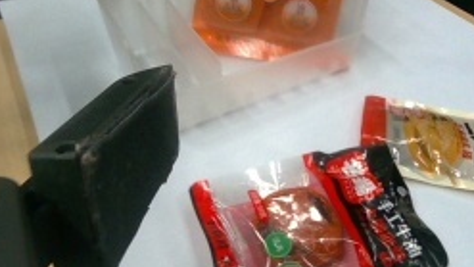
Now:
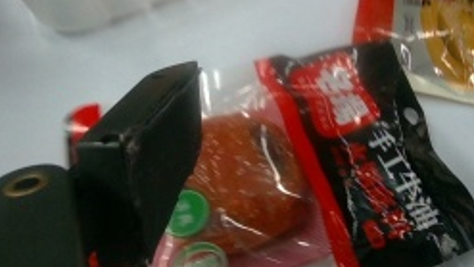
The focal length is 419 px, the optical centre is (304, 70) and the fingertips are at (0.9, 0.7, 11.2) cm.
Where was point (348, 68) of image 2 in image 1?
[361, 160]
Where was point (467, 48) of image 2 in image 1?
[433, 150]
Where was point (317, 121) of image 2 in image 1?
[345, 193]
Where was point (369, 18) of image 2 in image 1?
[370, 128]
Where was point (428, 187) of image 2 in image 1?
[414, 233]
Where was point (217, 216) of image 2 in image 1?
[296, 246]
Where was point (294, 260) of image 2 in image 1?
out of view
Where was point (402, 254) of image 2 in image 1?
out of view
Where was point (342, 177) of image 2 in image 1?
[363, 227]
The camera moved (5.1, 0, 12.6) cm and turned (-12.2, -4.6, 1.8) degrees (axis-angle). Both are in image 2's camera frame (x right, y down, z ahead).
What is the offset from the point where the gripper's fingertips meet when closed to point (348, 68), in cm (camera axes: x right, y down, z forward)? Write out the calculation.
Match in image 1: (361, 160)
Lens distortion: small
Corrected for the turn = (361, 160) rotated by (12.2, 4.6, -1.8) degrees = (396, 68)
Disparity in x = 396 − 348 = 48 px
Pixels from centre = 396 − 304 = 92 px
Depth = (focal length × move right − pixels from centre × move ahead) / disparity = (419 × 5.1 − 92 × 12.6) / 48 = (2136.9 − 1159.2) / 48 = 977.7 / 48 = 20.4 cm
Right of the camera = (x − centre x) × depth / focal length = (348 − 304) × 20.4 / 419 = 2.1 cm
Down from the camera = (y − centre y) × depth / focal length = (68 − 70) × 20.4 / 419 = -0.1 cm
From the fingertips = (right, down, depth) − fingertips = (2.1, -0.1, 20.4) − (0.9, 0.7, 11.2) = (1.2, -0.8, 9.2) cm
Is that point where the fingertips would close? no
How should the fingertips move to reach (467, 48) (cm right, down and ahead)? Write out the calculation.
Match in image 1: (433, 150)
Lens distortion: small
Corrected for the turn = (433, 150) rotated by (12.2, 4.6, -1.8) degrees = (470, 56)
Disparity in y = 56 − 48 = 8 px, too small to triangulate
Estimated depth ≈ 21.2 cm
Right of the camera = (x − centre x) × depth / focal length = (467 − 304) × 21.2 / 419 = 8.2 cm
Down from the camera = (y − centre y) × depth / focal length = (48 − 70) × 21.2 / 419 = -1.1 cm
From the fingertips = (right, down, depth) − fingertips = (8.2, -1.1, 21.2) − (0.9, 0.7, 11.2) = (7.3, -1.8, 10.0) cm
Is that point where the fingertips would close? no
